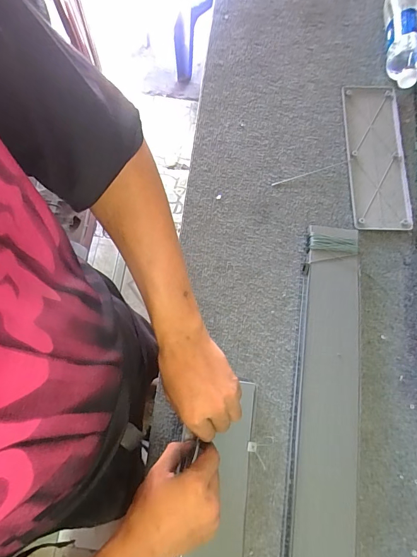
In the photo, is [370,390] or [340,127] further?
[340,127]

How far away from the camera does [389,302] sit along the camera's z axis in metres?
0.56

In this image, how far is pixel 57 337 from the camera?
301mm

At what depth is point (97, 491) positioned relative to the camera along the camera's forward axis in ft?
1.76

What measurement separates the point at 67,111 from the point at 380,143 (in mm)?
555

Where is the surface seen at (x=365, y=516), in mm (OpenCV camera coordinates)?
(218, 331, 469)

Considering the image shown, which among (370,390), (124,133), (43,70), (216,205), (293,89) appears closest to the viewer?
(43,70)

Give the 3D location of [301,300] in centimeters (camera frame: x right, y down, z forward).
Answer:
(14.8, 3.6, 56.2)

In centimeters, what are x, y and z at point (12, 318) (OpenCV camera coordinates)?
(-13.5, 2.8, 24.0)

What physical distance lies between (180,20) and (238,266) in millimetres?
1624

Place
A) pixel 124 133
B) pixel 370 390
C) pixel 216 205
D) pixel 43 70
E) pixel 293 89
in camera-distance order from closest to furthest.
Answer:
1. pixel 43 70
2. pixel 124 133
3. pixel 370 390
4. pixel 216 205
5. pixel 293 89

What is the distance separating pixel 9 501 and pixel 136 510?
0.16 meters

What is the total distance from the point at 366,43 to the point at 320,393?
654 mm

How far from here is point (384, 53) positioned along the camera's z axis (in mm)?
682

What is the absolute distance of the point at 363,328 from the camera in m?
0.55

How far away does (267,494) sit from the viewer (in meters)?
0.48

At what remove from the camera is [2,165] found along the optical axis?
0.809 ft

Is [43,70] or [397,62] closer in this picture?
[43,70]

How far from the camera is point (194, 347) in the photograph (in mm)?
397

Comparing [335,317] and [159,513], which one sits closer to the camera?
[159,513]

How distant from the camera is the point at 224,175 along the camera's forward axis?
2.070ft

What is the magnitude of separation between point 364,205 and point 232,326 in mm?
303

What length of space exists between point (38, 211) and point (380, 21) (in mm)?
753
